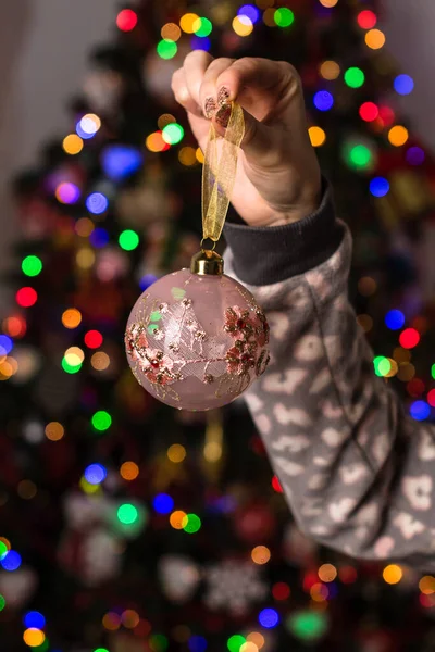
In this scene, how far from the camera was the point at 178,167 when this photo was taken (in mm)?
2086

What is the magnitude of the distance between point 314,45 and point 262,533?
133 cm

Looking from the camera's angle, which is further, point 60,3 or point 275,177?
point 60,3

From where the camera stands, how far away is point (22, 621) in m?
2.23

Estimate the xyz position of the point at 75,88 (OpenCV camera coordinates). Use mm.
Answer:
(-498, -834, 2789)

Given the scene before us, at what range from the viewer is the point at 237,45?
2.05m

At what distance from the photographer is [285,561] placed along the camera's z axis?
7.28ft

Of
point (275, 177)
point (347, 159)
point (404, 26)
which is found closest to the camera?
point (275, 177)

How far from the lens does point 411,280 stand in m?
2.23

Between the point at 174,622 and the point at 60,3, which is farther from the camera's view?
the point at 60,3

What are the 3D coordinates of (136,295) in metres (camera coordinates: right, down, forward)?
(-0.21, -0.08, 2.10)

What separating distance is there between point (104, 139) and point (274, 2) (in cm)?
59

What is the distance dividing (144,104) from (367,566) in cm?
141

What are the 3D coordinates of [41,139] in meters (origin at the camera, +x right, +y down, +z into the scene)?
(-0.62, -0.66, 2.80)

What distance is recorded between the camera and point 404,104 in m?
2.73

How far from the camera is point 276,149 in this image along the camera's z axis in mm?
662

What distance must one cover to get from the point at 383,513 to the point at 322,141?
1.39 m

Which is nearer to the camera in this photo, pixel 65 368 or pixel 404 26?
pixel 65 368

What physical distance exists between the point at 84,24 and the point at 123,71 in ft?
2.55

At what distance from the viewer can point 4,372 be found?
2.16m

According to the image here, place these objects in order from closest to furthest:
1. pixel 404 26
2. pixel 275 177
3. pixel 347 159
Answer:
1. pixel 275 177
2. pixel 347 159
3. pixel 404 26

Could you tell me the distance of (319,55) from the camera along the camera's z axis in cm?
215

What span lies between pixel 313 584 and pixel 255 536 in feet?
0.75
